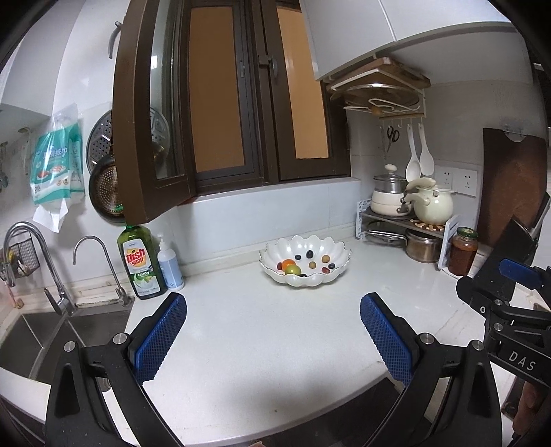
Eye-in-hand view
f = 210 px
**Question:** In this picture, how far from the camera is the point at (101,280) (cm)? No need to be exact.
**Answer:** 58 cm

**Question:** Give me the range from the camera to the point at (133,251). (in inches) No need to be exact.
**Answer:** 20 in

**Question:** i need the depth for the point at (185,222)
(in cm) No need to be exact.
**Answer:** 66 cm

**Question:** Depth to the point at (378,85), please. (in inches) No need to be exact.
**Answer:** 17 in

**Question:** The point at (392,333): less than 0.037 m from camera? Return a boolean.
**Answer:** false

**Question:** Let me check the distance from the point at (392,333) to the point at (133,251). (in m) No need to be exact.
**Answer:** 0.63 m

